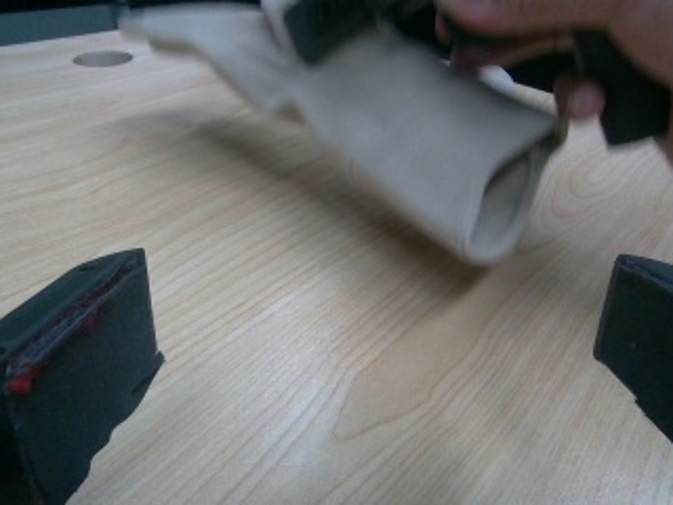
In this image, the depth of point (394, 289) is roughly 7.5 inches.
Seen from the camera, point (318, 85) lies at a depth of 8.1 inches.
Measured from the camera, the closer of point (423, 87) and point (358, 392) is point (358, 392).
